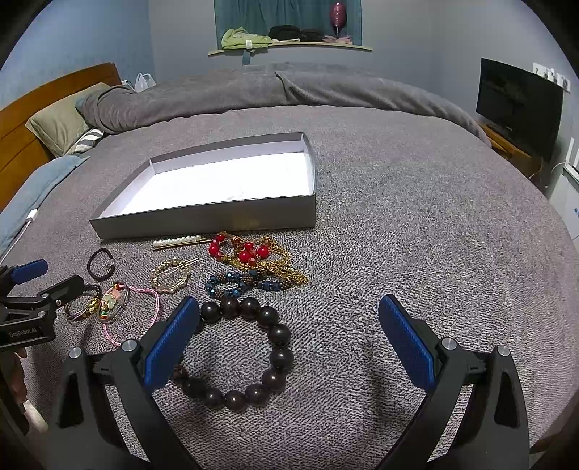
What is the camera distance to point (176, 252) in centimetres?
20.6

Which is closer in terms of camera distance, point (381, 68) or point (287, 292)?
point (287, 292)

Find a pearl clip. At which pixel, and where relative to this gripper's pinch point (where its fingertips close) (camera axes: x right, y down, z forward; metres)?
(177, 241), offset (-0.114, -0.032, 0.082)

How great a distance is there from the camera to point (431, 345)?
0.064m

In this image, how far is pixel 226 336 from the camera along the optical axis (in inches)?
5.40

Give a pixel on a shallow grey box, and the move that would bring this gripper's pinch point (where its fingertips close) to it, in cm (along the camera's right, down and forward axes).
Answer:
(203, 219), offset (-8.2, -5.4, 7.6)

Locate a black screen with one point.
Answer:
[518,105]

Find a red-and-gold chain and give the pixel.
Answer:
[253, 253]

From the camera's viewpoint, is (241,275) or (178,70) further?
(178,70)

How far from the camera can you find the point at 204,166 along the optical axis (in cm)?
35.2

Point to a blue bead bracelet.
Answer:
(239, 283)

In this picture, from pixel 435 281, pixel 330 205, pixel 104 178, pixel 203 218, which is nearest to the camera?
pixel 435 281

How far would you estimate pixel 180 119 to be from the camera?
0.674 metres

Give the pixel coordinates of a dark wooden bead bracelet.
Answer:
(253, 354)

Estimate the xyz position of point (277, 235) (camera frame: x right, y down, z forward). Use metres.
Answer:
(-0.009, -0.002, 0.209)

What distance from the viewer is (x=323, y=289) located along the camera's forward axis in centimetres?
16.2

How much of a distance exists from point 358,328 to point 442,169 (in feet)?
1.050

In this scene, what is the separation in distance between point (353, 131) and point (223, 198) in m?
0.334

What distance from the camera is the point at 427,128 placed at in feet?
1.572

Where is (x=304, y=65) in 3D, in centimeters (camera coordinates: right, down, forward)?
(9.9, -96.9, 98.3)

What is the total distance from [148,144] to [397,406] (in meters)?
0.755

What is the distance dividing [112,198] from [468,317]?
0.451 m

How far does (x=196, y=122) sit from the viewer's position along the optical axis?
23.99 inches
